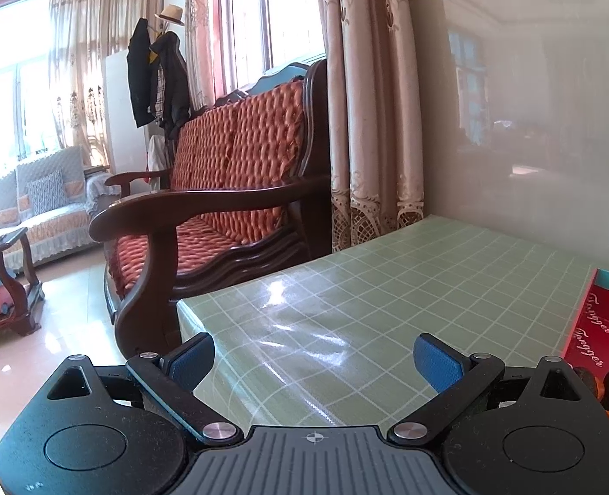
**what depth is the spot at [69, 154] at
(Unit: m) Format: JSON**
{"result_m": 2.340}

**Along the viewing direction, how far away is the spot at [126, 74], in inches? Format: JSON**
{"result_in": 91.9}

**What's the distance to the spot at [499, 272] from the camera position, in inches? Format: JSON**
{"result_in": 15.4}

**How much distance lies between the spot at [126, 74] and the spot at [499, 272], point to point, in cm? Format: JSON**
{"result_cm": 315.5}

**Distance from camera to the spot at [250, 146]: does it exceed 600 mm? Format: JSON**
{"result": true}

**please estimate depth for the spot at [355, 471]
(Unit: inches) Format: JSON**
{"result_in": 1.9}

